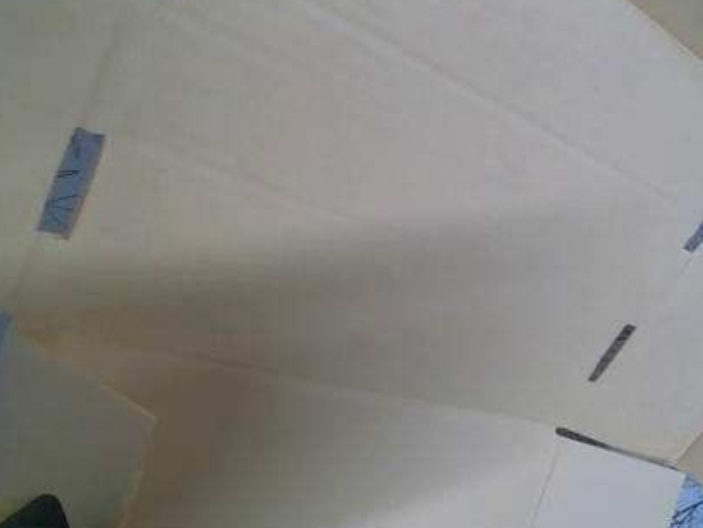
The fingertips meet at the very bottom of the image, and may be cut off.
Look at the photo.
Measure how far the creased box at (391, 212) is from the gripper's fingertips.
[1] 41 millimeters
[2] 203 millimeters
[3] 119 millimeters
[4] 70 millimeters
4
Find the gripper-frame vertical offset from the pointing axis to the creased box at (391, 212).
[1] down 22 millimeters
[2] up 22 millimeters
2
